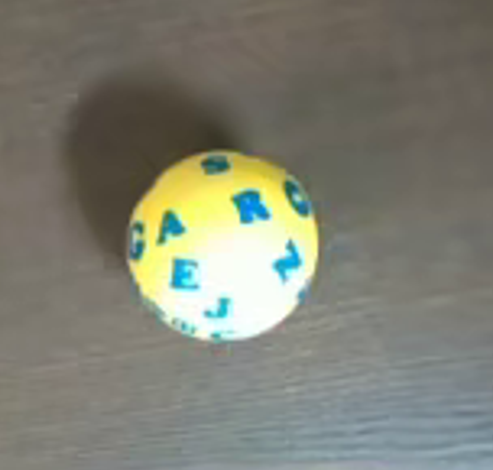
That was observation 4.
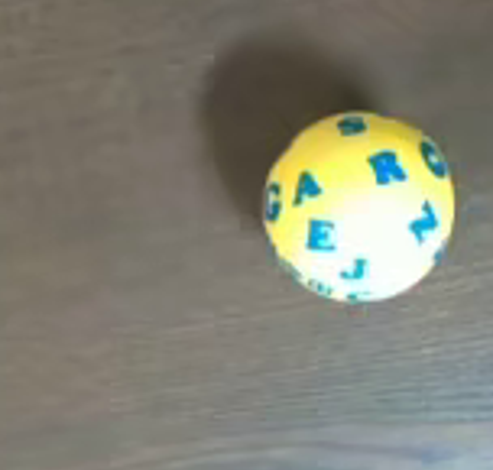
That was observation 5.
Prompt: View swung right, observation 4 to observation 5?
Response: no

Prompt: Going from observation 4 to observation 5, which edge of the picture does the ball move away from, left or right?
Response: left

